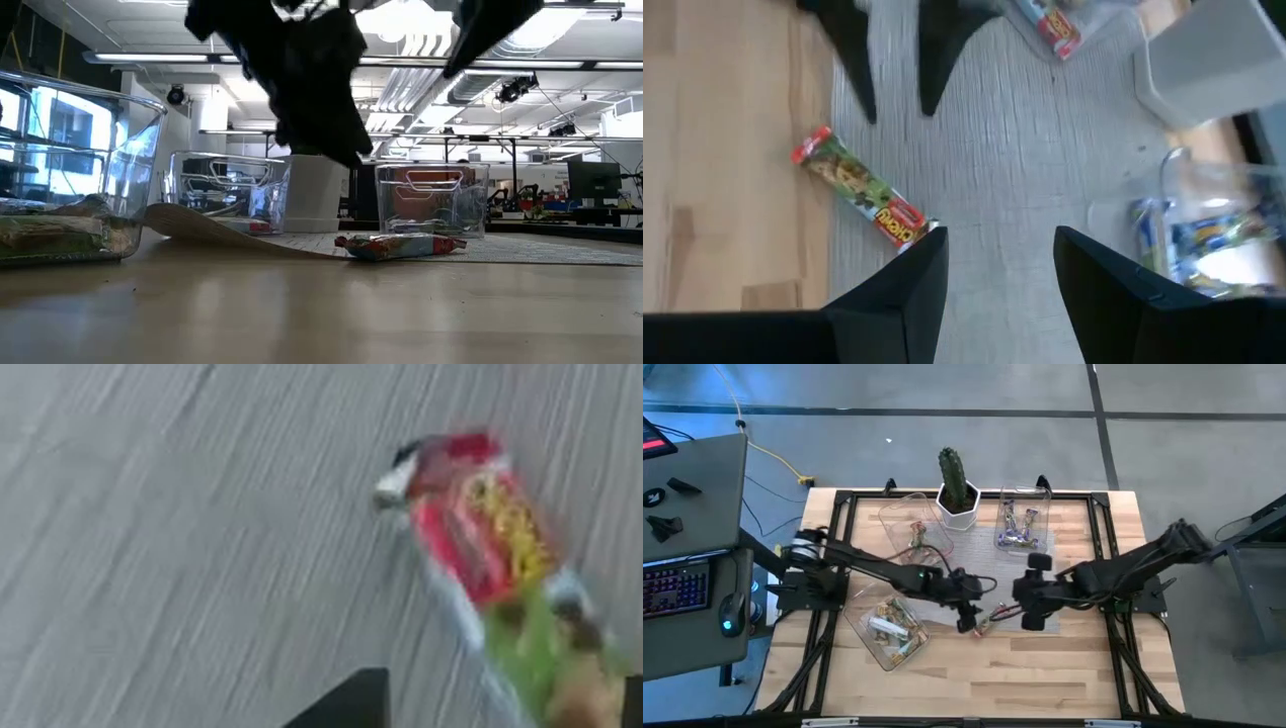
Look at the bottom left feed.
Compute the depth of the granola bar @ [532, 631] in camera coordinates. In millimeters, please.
Close to 189mm.

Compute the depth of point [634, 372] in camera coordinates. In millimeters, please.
Close to 247mm.

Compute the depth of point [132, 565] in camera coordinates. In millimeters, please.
Close to 216mm.

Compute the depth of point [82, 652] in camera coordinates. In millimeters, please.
Close to 206mm.

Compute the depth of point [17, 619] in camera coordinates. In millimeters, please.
Close to 209mm.

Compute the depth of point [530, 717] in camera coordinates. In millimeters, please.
Close to 182mm.

